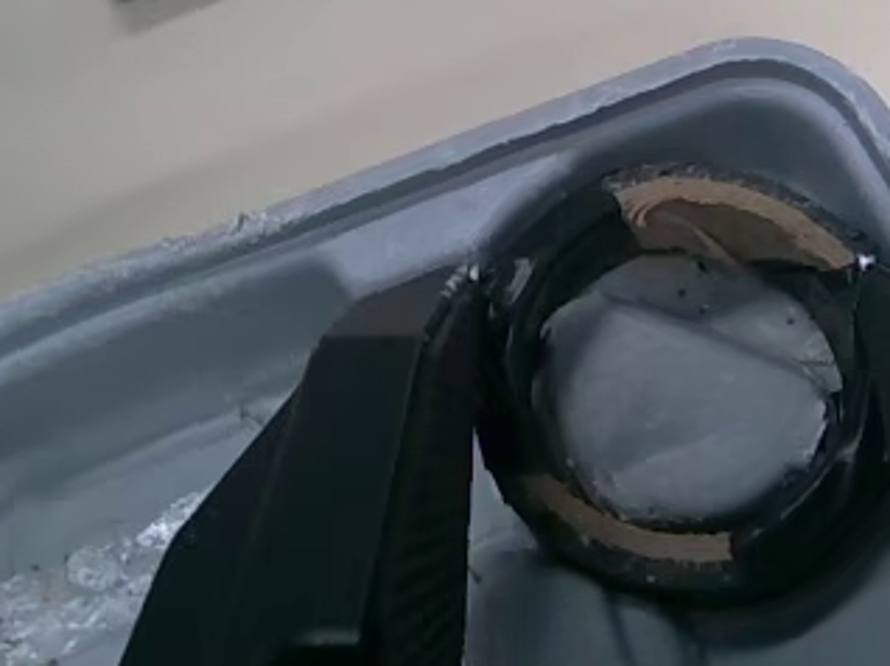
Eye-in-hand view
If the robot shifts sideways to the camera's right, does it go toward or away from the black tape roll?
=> toward
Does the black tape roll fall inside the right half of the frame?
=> yes
